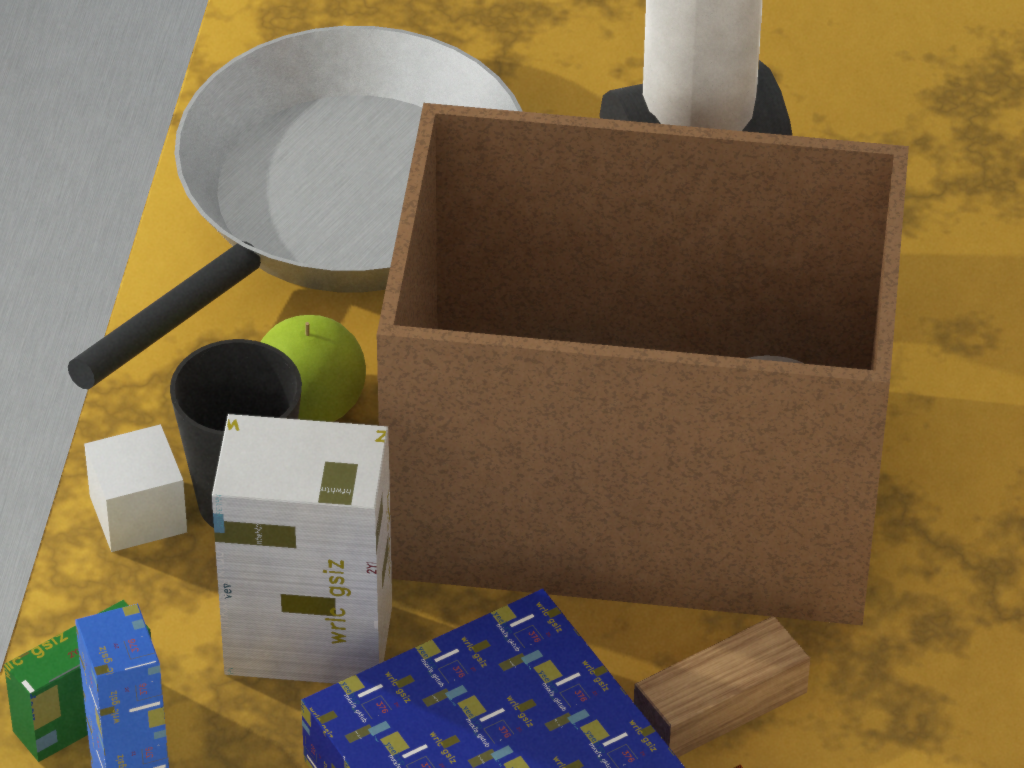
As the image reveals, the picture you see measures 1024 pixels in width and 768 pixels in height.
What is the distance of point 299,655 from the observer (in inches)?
95.38

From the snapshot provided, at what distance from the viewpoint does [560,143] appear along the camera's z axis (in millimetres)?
2472

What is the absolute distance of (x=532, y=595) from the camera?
241.2 centimetres

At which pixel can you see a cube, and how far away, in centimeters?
(136, 488), 248.1 centimeters

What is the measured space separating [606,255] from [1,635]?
3.802ft

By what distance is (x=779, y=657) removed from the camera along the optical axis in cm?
241.1

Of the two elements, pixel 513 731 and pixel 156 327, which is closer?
pixel 513 731

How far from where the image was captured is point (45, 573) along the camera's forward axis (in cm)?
249.9

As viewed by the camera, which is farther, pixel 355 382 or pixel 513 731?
pixel 355 382

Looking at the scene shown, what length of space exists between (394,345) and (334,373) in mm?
204

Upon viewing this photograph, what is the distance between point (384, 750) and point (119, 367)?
35.5cm

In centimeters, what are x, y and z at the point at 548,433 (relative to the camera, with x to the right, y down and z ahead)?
(2.2, 2.9, 238.2)

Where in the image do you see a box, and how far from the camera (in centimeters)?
(303,548), 234.9 centimeters

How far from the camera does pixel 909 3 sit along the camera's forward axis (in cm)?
287.0

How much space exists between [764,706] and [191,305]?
0.467m

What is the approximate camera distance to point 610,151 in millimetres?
2472

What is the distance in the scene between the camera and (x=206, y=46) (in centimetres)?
283.3

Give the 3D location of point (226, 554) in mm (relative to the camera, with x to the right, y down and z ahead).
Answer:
(-168, 101, 2360)
